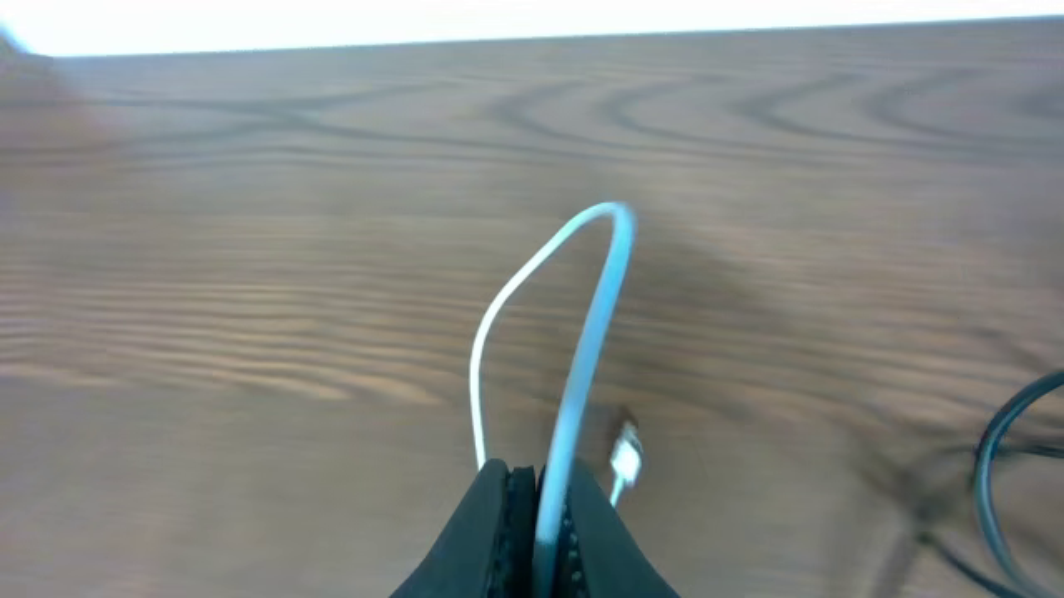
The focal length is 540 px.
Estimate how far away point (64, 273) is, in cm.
41.0
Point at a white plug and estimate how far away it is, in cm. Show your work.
Location: (625, 459)
Edges: (625, 422), (625, 489)
Apparent size = 489 - 422 = 67 px
Physical size ≈ 3.6 cm
Depth = focal length * physical size / apparent size = 540 * 3.6 / 67 = 29.0 cm
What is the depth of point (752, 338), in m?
0.33
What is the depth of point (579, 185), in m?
0.40
